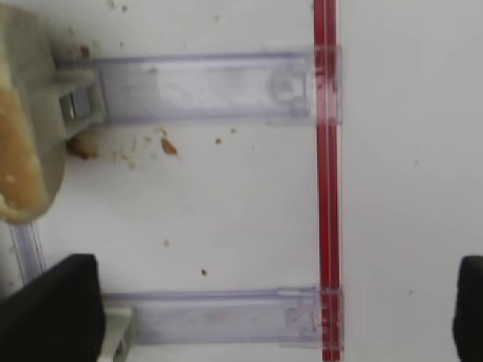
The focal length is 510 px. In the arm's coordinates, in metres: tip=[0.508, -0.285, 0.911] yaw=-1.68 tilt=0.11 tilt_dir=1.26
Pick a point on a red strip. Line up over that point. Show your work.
Red strip: at (330, 298)
Going straight down, the gripper lands at: (308, 119)
Error right in the picture: about 0.015 m
Error up in the picture: about -0.103 m
Picture right, in the arm's axes = (cos(yaw), sin(yaw)) = (cos(-1.68), sin(-1.68)) = (-0.109, -0.994)
Picture up, in the arm's axes = (-sin(yaw), cos(yaw)) = (0.994, -0.109)
Move = error right * picture right + error up * picture up = 0.015 * (-0.109, -0.994) + (-0.103) * (0.994, -0.109) = (-0.104, -0.004) m
Goal = tip + move = (0.508, -0.285) + (-0.104, -0.004) = (0.404, -0.289) m
Length of the move = sqrt((-0.104)^2 + (-0.004)^2) = 0.104 m
Lined up before the move (within 0.02 m)? 0.104 >= 0.02, so no
